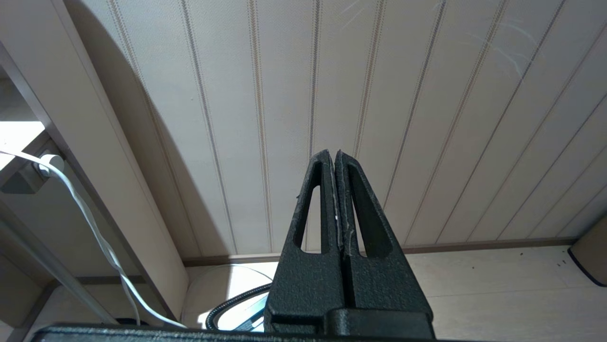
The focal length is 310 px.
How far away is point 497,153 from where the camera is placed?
86.1 cm

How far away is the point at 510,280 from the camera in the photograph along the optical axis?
1084 millimetres

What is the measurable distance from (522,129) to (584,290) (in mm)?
720

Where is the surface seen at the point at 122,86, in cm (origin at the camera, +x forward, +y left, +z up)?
(66.3, 40.0, 18.7)

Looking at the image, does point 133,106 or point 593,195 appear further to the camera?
point 593,195

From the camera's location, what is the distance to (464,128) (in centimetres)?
79.8

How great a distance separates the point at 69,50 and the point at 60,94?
91mm

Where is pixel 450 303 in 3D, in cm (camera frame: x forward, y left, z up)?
(101.6, -48.8, -44.0)

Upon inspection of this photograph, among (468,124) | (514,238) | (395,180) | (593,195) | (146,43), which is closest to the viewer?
(146,43)

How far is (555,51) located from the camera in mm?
669

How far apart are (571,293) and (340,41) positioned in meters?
1.190

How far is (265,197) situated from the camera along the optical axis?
0.936 metres

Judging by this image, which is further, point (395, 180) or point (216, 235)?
point (216, 235)

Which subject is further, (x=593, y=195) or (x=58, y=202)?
(x=593, y=195)

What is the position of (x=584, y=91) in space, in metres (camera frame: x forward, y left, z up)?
(0.744, -0.688, 0.198)

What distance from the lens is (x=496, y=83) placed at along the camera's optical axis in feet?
2.339

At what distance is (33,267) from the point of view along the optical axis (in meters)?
1.026

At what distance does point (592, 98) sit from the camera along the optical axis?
29.86 inches

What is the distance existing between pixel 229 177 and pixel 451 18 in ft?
2.159

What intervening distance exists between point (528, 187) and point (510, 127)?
0.297 meters

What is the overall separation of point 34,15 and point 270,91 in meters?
0.410

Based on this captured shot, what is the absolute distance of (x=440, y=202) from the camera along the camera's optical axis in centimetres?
99.2

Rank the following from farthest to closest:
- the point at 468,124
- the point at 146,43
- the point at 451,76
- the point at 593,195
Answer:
the point at 593,195 → the point at 468,124 → the point at 451,76 → the point at 146,43
